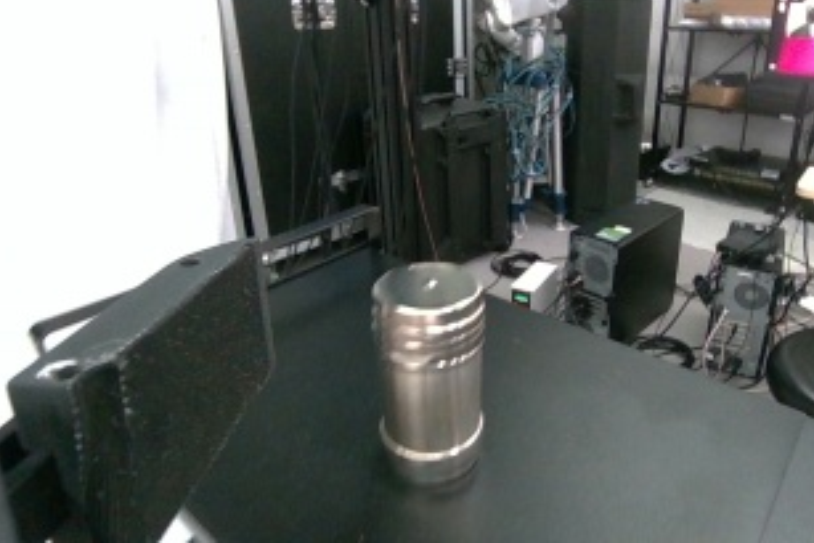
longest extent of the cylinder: 89 millimetres
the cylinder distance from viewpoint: 207 millimetres
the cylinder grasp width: 36 millimetres
